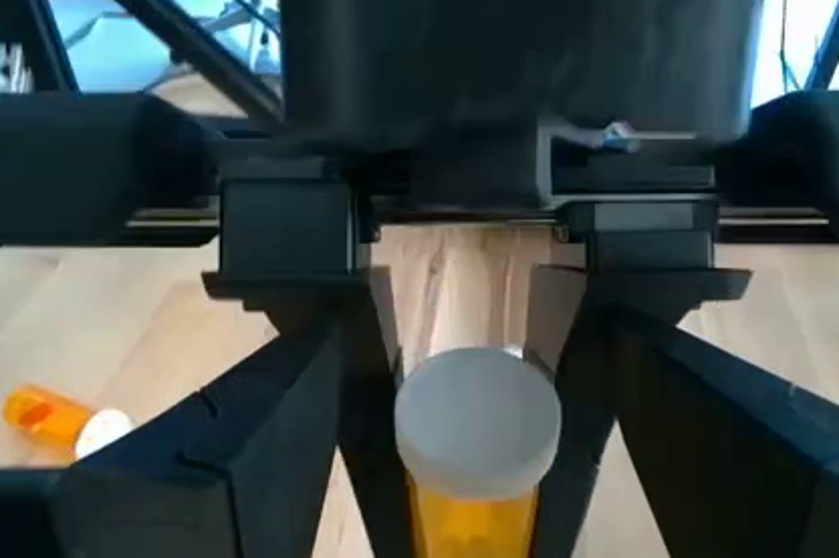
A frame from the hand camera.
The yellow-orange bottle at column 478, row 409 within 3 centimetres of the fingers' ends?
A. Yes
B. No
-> A. Yes
